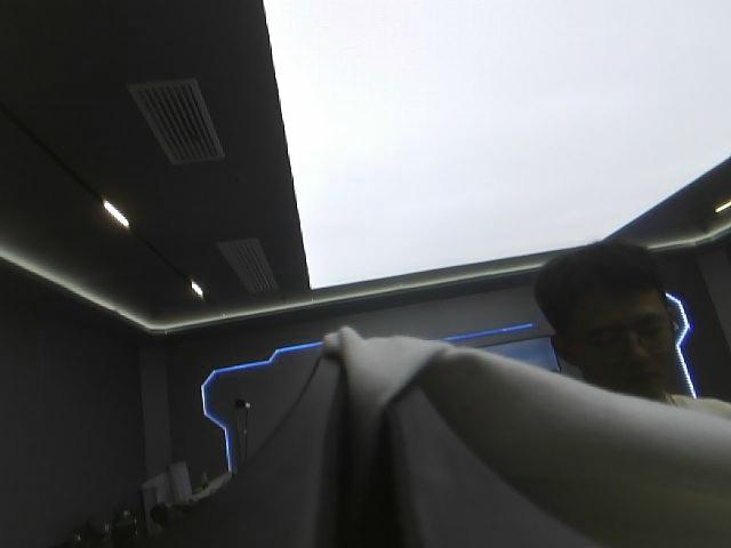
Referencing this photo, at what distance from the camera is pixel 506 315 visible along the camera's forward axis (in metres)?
5.444

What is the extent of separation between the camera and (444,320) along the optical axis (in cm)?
552.5

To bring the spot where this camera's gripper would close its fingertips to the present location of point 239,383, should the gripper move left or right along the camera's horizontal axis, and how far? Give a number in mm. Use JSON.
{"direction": "left", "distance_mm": 1237}

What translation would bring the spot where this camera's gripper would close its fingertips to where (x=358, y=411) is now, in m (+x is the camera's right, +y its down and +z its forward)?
(-0.002, -0.003, -0.022)

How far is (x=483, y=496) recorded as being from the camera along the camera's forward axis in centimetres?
6.9

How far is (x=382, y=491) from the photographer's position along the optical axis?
94 mm

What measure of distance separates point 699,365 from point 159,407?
5.200 metres

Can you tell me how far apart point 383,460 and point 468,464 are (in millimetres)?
20

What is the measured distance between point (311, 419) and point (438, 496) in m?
0.026

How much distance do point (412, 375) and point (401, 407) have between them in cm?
1.4

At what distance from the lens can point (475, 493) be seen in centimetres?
6.9

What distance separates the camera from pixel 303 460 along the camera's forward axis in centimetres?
7.7

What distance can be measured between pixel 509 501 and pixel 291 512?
2.6cm

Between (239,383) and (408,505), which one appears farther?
(239,383)

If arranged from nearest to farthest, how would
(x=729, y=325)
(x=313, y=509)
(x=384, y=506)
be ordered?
(x=313, y=509)
(x=384, y=506)
(x=729, y=325)

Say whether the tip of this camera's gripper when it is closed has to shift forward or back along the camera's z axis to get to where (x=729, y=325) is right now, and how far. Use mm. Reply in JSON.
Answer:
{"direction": "forward", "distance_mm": 5369}

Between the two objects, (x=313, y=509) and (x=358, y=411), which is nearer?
(x=313, y=509)

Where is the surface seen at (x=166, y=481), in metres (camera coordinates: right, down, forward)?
(-1.849, 2.239, 5.412)

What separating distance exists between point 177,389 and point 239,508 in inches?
239.93

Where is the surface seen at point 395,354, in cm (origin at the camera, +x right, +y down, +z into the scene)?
(0.7, 2.3, 11.7)

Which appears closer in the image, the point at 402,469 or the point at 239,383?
the point at 402,469

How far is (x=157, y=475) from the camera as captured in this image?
17.692ft

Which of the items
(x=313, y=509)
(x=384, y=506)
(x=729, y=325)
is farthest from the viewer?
(x=729, y=325)

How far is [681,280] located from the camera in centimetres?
574.5

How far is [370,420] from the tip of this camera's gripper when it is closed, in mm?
24

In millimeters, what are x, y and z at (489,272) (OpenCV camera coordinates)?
(1177, 243, 5183)

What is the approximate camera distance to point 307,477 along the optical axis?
73mm
